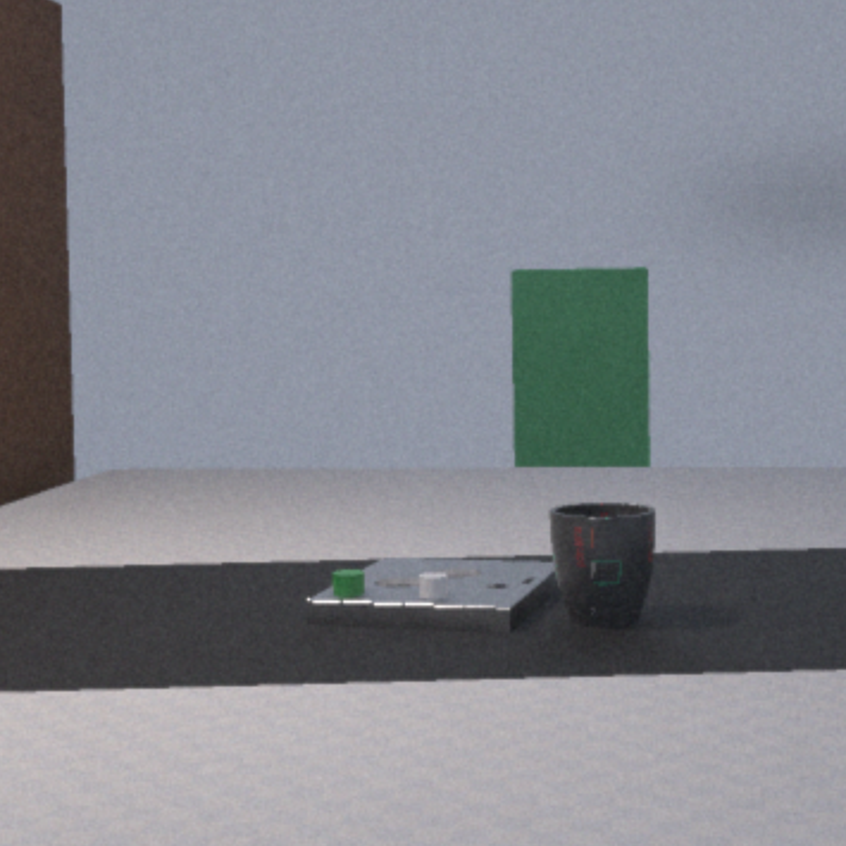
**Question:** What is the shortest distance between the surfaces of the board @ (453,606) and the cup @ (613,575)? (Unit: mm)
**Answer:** 20

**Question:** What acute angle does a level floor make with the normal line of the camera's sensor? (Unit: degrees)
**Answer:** 5

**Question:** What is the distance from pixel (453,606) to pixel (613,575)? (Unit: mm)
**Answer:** 90

